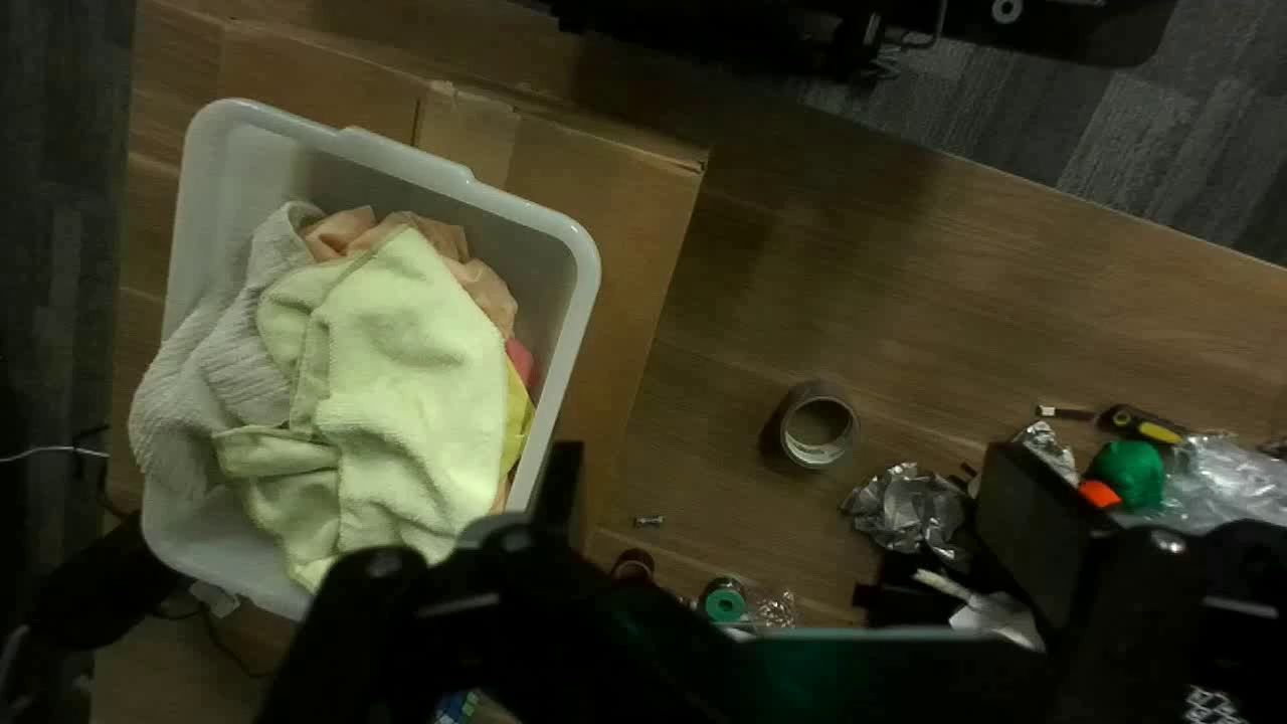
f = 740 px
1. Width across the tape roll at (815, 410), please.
0.087 m.
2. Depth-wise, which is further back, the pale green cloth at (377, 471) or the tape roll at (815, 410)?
The tape roll.
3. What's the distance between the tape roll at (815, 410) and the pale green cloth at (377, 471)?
0.503 m.
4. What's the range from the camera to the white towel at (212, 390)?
0.492 m.
